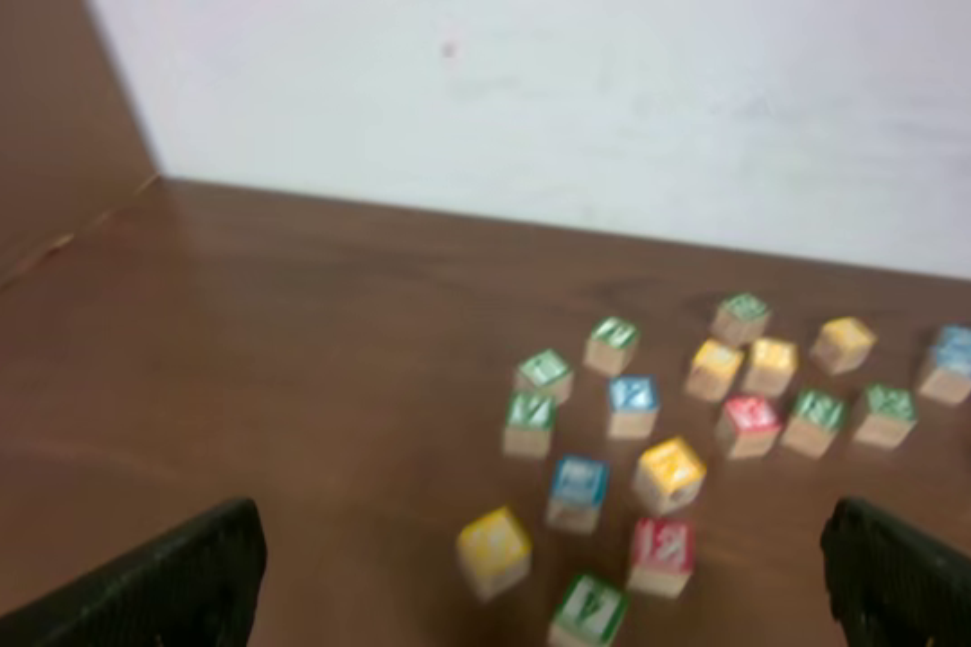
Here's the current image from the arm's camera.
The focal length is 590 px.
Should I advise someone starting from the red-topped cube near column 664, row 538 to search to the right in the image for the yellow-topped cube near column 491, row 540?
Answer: No
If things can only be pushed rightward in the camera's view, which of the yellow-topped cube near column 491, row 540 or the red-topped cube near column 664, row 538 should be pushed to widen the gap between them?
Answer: The red-topped cube
